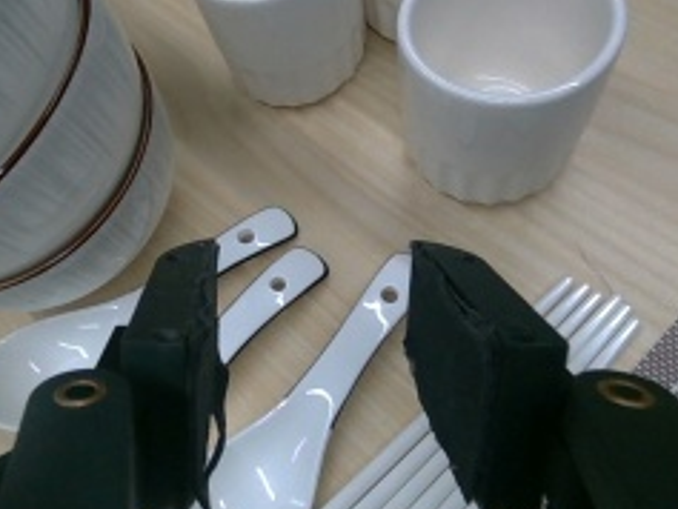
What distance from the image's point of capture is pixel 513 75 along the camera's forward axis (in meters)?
0.243

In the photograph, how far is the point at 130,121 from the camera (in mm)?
183

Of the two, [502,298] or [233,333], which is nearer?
[502,298]

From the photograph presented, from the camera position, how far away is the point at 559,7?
0.203m

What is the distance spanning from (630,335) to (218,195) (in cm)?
15.8

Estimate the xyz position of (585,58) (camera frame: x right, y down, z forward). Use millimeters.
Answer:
(75, -60, 201)

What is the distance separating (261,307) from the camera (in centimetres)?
22.1

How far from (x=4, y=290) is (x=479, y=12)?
0.589 feet

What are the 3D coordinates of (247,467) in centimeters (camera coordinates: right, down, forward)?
(-3.0, 7.0, 20.1)

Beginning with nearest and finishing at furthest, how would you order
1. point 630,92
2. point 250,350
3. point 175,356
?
point 175,356, point 250,350, point 630,92

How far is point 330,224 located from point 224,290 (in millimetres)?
48

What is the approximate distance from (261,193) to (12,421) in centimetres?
12.7

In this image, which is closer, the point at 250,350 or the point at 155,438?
the point at 155,438

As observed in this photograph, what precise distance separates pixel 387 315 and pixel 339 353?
0.069 ft

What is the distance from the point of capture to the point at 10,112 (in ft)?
0.473

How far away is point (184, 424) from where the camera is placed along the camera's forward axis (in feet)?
0.239

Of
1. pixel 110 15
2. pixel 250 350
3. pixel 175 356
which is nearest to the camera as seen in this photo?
pixel 175 356

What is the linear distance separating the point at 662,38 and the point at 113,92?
0.212 m

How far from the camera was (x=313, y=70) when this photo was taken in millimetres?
242

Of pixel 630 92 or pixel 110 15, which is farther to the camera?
pixel 630 92

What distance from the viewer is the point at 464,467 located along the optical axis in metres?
0.082

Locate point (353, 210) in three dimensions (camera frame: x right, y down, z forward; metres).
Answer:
(0.005, -0.017, 0.246)

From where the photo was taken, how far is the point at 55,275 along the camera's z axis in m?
0.188
